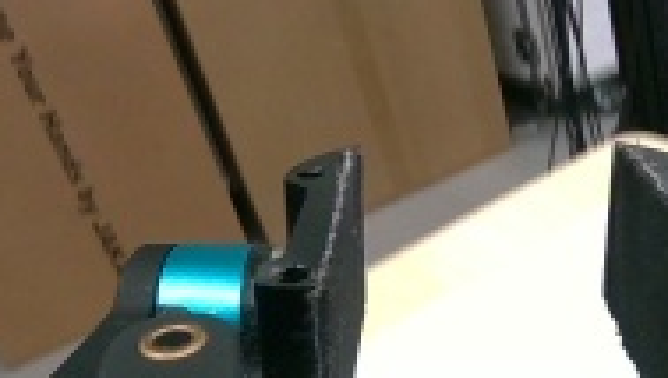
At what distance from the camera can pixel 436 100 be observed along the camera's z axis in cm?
202.9

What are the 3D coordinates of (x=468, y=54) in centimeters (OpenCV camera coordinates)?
(36.3, -35.9, 202.6)

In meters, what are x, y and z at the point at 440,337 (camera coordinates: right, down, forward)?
(0.060, 0.083, 0.425)

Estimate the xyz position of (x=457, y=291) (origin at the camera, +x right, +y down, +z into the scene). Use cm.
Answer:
(7.5, 6.2, 45.9)

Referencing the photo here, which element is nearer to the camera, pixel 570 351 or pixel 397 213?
pixel 570 351

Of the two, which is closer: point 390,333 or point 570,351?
point 570,351

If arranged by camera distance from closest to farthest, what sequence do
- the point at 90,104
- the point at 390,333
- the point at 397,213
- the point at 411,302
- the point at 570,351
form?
the point at 570,351 → the point at 390,333 → the point at 411,302 → the point at 90,104 → the point at 397,213

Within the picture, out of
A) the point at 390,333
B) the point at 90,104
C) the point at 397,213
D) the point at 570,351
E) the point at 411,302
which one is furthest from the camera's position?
the point at 397,213

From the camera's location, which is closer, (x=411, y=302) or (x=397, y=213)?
(x=411, y=302)

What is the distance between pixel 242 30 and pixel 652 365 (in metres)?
1.780

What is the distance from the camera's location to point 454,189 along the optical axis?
2043mm

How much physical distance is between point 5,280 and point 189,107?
56.4 centimetres

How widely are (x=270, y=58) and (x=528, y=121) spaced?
857 mm

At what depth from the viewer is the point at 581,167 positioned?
577 mm

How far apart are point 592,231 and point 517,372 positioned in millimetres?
133

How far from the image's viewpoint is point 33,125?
1729 mm

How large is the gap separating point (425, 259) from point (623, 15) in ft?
2.987

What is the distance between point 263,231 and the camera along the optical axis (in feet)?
6.486

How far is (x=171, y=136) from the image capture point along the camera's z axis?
1839mm

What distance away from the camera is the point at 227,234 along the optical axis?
77.06 inches

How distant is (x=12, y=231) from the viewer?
177.9cm

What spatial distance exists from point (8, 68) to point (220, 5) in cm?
46.5

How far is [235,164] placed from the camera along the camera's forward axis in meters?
1.926
